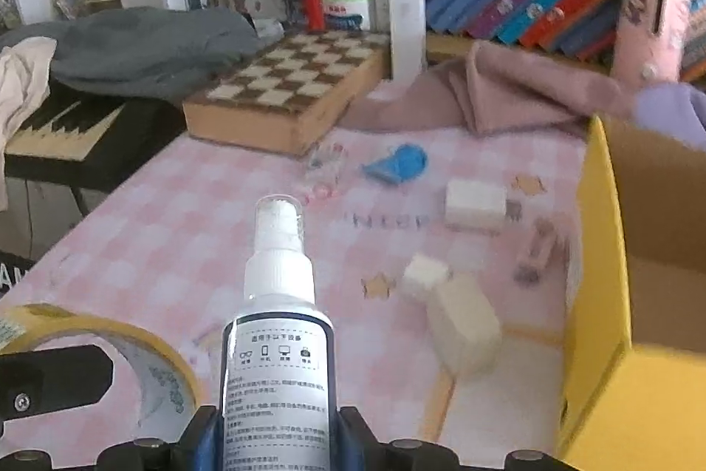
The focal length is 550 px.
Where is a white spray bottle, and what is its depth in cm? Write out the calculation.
Location: (274, 389)
Opposite edges: (220, 385), (334, 382)
Size in the image = sqrt((334 - 220)^2 + (385 - 382)^2) = 114 px
Actual size: about 2.8 cm
Depth = focal length * actual size / size in the image = 550 * 2.8 / 114 = 13.5 cm
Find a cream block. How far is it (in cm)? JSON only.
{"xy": [467, 326], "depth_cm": 31.9}
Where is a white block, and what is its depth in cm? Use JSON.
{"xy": [475, 204], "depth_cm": 42.5}
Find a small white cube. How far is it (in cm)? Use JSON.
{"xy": [423, 276], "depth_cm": 37.2}
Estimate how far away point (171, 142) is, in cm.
63.3
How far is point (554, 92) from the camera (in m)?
0.511
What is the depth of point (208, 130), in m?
0.585
